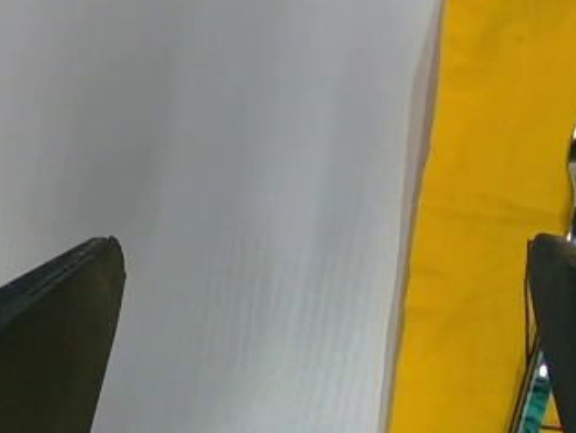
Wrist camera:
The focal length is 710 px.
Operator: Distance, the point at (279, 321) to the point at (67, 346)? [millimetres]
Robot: About 217 millimetres.
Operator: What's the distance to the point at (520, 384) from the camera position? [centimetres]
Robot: 34.5 centimetres or so.
